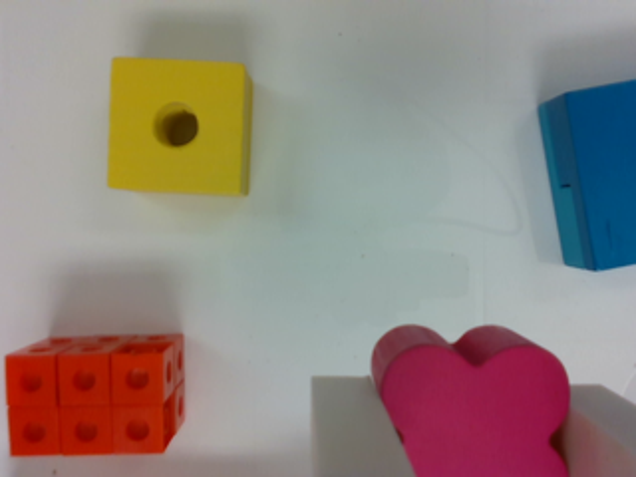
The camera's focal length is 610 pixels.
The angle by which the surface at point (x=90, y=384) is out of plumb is 86 deg.
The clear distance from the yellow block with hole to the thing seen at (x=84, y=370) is 6.1 cm.
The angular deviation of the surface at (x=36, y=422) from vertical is 86 deg.
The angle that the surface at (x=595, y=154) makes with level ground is 1 deg.
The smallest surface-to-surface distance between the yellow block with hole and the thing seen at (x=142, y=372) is 5.9 cm.
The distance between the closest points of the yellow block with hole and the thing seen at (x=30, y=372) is 6.5 cm.
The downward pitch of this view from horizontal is 87 deg.
